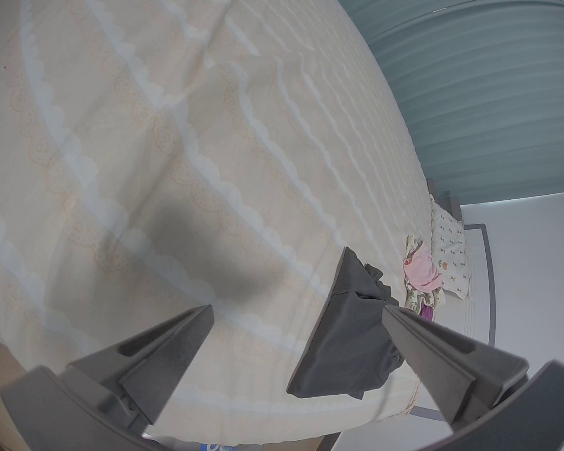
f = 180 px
**Depth reading at point (406, 227) in inches? Leave out the unit.**
21.0

**Compute the norm of the vector from point (244, 350) to point (161, 116). In inches, please. Leave out the unit.**
8.0

**Which is farther away in this picture, point (244, 350) or point (398, 71)?**
point (398, 71)

**the camera and point (161, 116) more than 3 in apart? Return a boolean.**
True

**Point (142, 188) or point (344, 134), farther from camera?**
point (344, 134)

**Say the depth of point (283, 188). In inches, please. Leave out the unit.**
7.8

